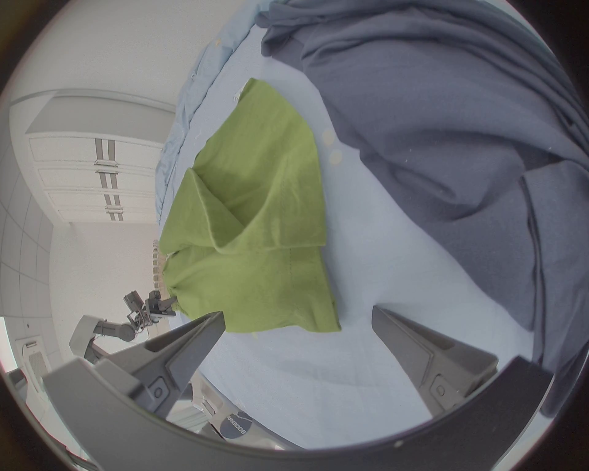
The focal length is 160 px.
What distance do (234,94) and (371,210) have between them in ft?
1.054

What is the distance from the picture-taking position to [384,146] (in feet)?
0.221

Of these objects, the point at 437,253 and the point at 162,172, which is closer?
the point at 437,253

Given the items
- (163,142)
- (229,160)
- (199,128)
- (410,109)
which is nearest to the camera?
(410,109)

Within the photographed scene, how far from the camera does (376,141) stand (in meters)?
0.069

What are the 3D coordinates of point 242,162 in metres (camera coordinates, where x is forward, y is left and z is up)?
(0.150, 0.052, 0.075)

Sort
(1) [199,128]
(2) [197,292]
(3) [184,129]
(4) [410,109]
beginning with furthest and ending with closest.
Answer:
(3) [184,129] > (1) [199,128] > (2) [197,292] > (4) [410,109]

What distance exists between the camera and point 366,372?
0.264ft

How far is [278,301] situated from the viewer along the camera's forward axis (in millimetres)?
115

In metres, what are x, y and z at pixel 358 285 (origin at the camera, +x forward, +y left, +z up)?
(0.091, -0.039, -0.030)

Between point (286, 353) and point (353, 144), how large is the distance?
0.586 feet

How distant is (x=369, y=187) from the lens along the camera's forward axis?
0.283ft

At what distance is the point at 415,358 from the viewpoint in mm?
45

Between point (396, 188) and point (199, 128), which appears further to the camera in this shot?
point (199, 128)

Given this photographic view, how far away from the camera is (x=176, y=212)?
0.755 feet

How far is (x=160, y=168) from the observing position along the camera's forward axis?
2.339ft

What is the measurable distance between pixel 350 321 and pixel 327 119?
0.146 metres

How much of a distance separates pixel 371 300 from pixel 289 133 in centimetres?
13.3

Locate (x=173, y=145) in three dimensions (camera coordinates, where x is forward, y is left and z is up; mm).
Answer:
(562, 559, 421)

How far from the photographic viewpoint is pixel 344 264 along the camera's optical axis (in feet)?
0.318

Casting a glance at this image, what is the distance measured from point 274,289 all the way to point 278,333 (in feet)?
0.183

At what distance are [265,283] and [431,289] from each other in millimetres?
112

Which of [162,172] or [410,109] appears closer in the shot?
[410,109]
